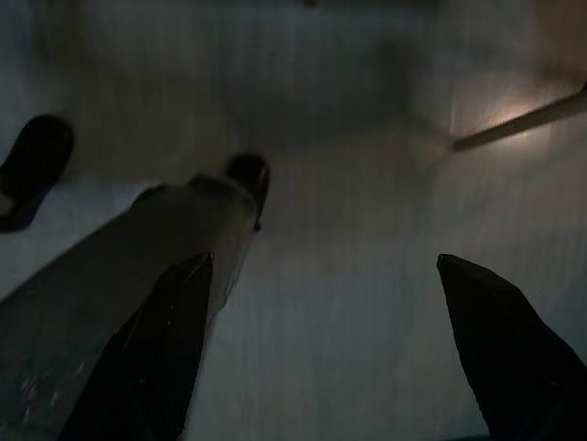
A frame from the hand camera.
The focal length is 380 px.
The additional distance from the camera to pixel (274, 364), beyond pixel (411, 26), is twelve centimetres.
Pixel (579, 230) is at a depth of sixty-six centimetres.
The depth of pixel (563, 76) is sixty centimetres.
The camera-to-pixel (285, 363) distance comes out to sixty-eight centimetres.
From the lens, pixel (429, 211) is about sixty-two centimetres away.
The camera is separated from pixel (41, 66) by fifty-five centimetres.
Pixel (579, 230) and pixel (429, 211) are twenty-eight centimetres apart.
